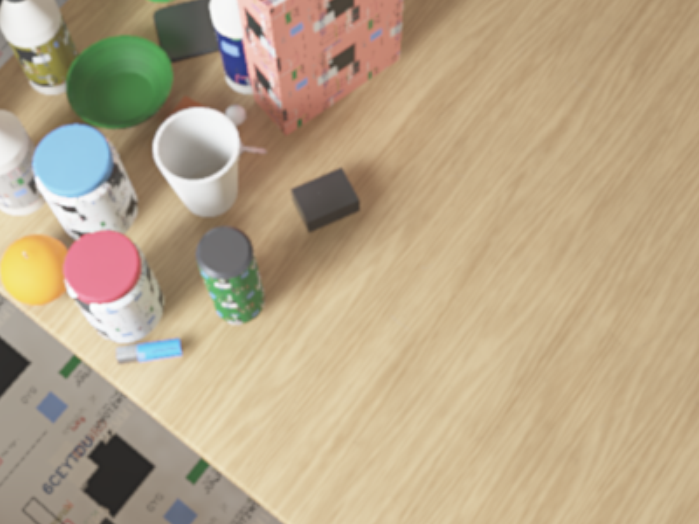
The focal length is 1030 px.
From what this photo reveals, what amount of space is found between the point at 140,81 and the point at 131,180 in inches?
4.95

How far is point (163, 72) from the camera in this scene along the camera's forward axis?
44.94 inches

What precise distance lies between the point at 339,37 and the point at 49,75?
33.6 centimetres

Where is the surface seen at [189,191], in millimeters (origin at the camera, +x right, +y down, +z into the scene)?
(-159, -70, 1018)

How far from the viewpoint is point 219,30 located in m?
1.055

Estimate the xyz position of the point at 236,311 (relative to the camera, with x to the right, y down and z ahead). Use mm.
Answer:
(-111, 49, 1010)

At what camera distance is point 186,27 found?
117.9 cm

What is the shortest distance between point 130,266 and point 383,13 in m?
0.371

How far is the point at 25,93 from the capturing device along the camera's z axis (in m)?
1.157

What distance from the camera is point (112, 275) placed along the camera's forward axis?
941mm

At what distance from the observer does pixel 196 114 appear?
102.9 centimetres

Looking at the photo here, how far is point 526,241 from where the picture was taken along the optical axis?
1.081 m

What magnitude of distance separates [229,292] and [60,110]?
0.351m

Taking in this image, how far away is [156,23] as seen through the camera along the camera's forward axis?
1.182 meters

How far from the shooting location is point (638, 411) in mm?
1015

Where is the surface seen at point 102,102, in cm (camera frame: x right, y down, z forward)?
(-28.1, -18.2, 114.7)
